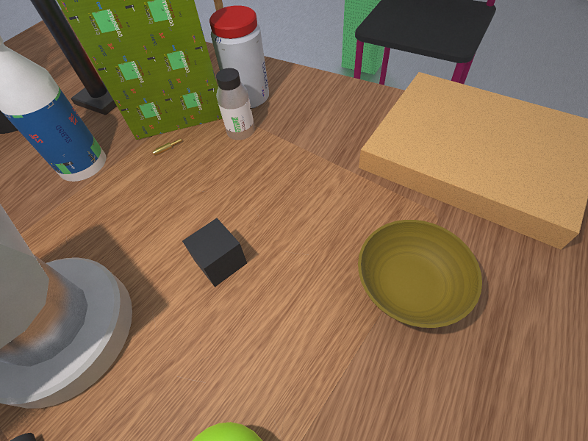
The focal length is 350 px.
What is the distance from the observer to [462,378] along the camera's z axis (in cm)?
31.9

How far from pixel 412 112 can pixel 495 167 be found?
13.1 centimetres

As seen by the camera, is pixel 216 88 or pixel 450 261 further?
pixel 216 88

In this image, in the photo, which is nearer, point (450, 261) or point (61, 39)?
point (450, 261)

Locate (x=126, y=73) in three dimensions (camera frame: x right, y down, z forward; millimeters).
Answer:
(-217, -190, 452)

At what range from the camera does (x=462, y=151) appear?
1.413 feet

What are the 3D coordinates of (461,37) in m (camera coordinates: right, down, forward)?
(0.602, -0.655, 1.255)

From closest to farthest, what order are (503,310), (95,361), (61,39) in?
1. (95,361)
2. (503,310)
3. (61,39)

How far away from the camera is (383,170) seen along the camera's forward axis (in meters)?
0.450

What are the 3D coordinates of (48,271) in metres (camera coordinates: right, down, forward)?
(-0.212, 0.044, 0.302)

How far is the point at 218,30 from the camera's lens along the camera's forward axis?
1.509 ft

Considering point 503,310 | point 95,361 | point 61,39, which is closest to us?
point 95,361

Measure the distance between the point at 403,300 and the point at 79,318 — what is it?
12.42 inches

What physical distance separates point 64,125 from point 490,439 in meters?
0.558

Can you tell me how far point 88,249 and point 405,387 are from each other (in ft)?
1.261

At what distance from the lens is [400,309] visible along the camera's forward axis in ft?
1.153

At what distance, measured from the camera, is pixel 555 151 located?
421 millimetres

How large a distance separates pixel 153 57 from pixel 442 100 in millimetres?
392

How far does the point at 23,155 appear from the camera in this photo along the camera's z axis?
20.92 inches

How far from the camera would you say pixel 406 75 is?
1.912 metres

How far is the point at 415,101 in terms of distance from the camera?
491 millimetres

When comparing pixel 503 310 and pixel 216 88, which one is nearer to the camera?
pixel 503 310

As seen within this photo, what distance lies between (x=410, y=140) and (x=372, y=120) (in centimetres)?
9.8
